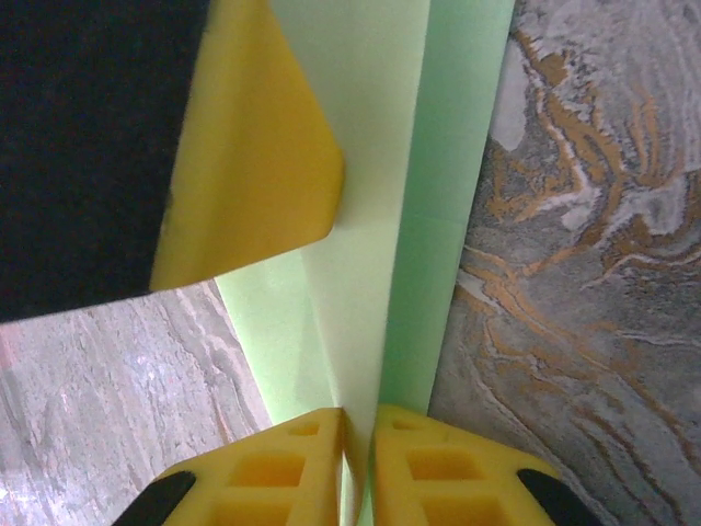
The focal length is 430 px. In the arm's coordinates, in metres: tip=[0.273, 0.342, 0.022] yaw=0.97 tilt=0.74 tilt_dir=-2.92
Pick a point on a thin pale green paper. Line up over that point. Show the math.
Thin pale green paper: pixel (318, 318)
Spot straight below the gripper: (356, 425)
Offset right in the picture ≈ -0.010 m
Offset up in the picture ≈ 0.023 m
Picture right, in the arm's axes = (cos(yaw), sin(yaw)) = (cos(0.97), sin(0.97)) = (0.565, 0.825)
Picture up, in the arm's axes = (-sin(yaw), cos(yaw)) = (-0.825, 0.565)
Move = offset right · picture right + offset up · picture up = -0.010 · (0.565, 0.825) + 0.023 · (-0.825, 0.565) = (-0.025, 0.005) m
Target = tip + move = (0.273, 0.342) + (-0.025, 0.005) = (0.248, 0.347) m
Distance to move = √((-0.025)² + 0.005²) = 0.025 m
Lined up before the move (within 0.02 m)? 0.025 ≥ 0.02, so no
